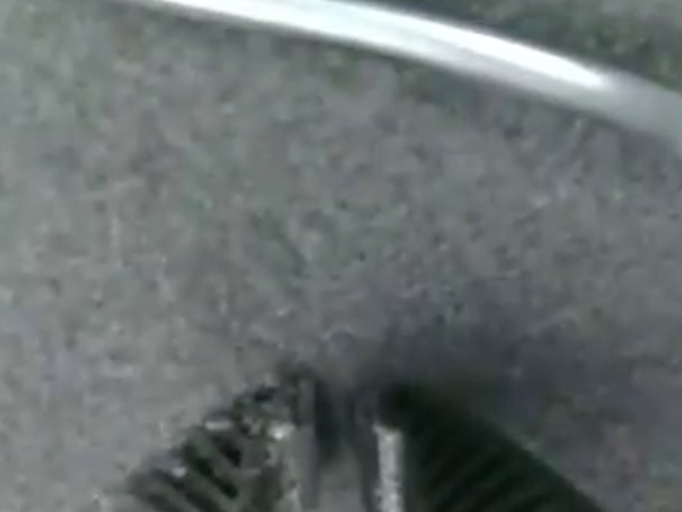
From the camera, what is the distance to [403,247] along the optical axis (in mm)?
127

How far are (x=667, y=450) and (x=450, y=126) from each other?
0.057 meters

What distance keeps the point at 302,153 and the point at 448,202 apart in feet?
0.061

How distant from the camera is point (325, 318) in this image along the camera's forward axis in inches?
5.24

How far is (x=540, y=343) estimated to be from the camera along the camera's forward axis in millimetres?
132

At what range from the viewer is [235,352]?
137 millimetres

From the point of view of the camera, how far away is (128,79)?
0.119m

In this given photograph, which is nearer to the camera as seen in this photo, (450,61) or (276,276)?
(450,61)

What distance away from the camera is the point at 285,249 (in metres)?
0.129

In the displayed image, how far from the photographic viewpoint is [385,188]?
0.123 metres

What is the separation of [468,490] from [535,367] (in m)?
0.029

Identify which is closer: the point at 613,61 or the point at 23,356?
the point at 613,61

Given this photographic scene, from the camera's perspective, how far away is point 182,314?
0.135 metres

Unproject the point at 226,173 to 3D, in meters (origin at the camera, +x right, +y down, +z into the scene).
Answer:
(-0.014, -0.010, 0.124)

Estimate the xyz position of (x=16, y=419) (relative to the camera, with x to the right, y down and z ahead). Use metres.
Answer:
(-0.045, 0.023, 0.146)

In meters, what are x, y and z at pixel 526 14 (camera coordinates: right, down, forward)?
(0.020, -0.027, 0.111)

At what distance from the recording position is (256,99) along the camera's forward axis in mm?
119

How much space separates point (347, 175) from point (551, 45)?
0.029 meters

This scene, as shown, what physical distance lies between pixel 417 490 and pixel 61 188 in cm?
5.6

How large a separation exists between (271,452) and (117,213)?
0.036 metres

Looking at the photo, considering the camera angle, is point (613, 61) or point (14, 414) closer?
point (613, 61)
